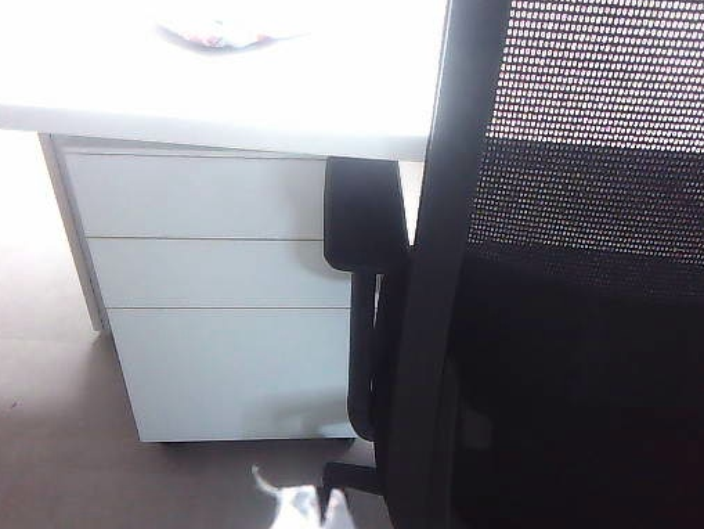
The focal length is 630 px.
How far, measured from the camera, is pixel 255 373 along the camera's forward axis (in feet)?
3.54

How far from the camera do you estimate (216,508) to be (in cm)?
109.1

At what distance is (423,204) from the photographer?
42.9 centimetres

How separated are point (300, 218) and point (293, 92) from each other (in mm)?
331

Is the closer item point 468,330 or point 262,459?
point 468,330

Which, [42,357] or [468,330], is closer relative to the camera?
[468,330]

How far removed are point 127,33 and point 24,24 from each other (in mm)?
118

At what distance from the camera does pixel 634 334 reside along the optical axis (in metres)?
0.48

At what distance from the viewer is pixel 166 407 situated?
112.6cm

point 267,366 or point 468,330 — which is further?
point 267,366

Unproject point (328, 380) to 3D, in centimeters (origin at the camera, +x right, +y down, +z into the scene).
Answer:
(-4.1, 20.2, 109.8)

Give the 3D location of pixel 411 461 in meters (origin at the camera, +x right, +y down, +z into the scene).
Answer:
(0.053, 0.175, 0.555)

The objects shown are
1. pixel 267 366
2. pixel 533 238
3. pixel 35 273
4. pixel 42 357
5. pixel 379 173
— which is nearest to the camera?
pixel 533 238

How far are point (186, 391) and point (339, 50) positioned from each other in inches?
26.87

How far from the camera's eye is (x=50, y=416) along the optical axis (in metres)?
1.23

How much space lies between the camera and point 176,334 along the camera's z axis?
1018 millimetres

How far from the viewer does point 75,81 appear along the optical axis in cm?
57.7

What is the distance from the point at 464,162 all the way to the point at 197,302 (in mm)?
670

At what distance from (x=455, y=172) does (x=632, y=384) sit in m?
0.26

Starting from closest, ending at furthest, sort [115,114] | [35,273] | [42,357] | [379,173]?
[115,114] → [379,173] → [42,357] → [35,273]

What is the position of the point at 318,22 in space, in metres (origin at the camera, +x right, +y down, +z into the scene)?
(-0.037, -0.271, 0.709)

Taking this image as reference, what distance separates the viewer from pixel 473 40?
34.0 centimetres

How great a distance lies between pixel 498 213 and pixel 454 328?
107mm
